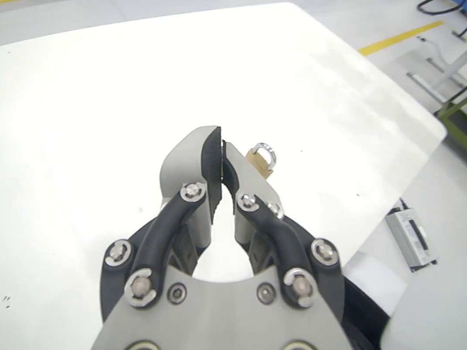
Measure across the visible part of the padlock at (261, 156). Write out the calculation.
Real size ≈ 3.9 cm
Endpoints: (253, 147), (273, 168)
Size in pixels = √((273 - 253)² + (168 - 147)²) = 29 px
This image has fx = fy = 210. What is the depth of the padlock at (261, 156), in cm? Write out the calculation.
Distance from the camera = focal length · real size / size in pixels = 210 · 3.9 / 29 = 28.2 cm
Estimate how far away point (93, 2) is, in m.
1.42
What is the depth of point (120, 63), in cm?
37.2
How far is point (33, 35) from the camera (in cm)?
115.8
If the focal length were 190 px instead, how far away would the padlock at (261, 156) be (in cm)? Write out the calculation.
Distance from the camera = focal length · real size / size in pixels = 190 · 3.9 / 29 = 25.6 cm
